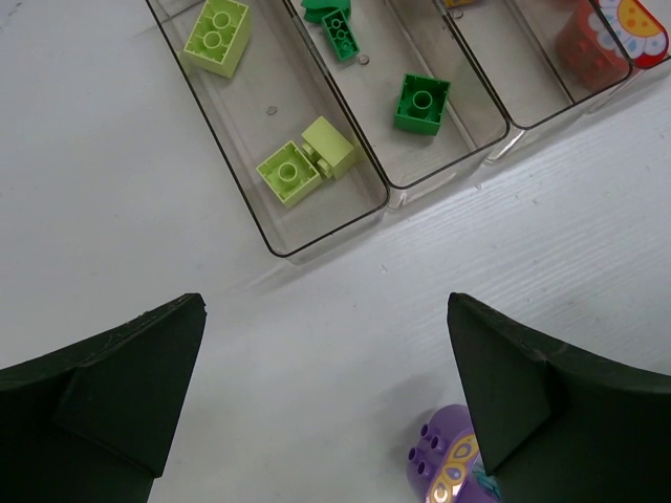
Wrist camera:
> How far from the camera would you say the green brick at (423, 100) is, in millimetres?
281mm
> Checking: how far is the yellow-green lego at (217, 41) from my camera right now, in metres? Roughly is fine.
0.30m
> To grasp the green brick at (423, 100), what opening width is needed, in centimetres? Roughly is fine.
3cm
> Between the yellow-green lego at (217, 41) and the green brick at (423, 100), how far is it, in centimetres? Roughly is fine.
16cm
